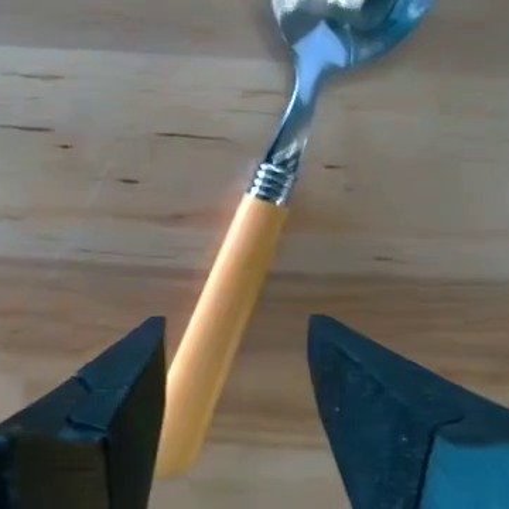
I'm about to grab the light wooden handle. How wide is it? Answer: 1.5 cm
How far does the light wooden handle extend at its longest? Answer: 8.9 cm
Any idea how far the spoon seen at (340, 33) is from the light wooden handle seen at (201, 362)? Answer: 9.6 cm
